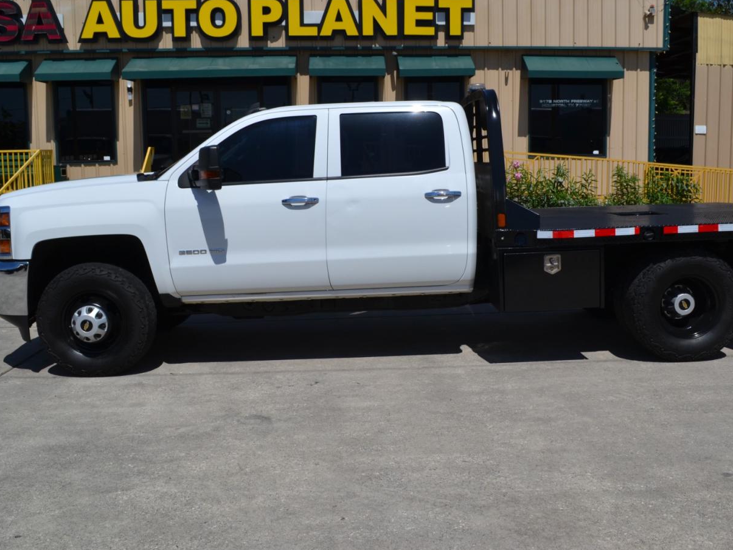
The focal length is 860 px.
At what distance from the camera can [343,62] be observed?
1741cm

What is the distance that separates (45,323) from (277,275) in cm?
183

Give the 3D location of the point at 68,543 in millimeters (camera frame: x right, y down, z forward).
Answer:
(-1341, 1207, 3959)

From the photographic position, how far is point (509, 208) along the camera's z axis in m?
6.61

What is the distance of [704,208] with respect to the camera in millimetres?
8188

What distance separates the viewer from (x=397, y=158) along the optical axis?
6.71 meters

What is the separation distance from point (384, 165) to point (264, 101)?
462 inches

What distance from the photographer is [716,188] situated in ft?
54.7

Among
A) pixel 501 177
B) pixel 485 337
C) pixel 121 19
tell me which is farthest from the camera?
pixel 121 19

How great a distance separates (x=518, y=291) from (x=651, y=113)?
13.0 m

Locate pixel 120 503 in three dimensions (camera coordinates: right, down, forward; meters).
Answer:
(-1.22, 1.14, 4.36)

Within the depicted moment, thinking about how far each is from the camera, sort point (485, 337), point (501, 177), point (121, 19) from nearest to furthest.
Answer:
point (501, 177)
point (485, 337)
point (121, 19)

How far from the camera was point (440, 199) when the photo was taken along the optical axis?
21.7ft

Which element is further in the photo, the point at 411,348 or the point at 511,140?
the point at 511,140

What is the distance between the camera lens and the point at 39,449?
5.19 meters

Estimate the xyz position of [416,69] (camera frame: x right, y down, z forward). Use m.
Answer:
(1.01, -4.15, 17.16)

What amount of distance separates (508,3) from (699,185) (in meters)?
5.35

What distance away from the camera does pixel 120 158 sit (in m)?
18.2

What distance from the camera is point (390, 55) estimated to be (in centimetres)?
1771

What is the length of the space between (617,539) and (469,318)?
16.7 ft

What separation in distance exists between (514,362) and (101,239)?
3.45 m

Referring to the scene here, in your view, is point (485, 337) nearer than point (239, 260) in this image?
No

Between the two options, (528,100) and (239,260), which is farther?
(528,100)
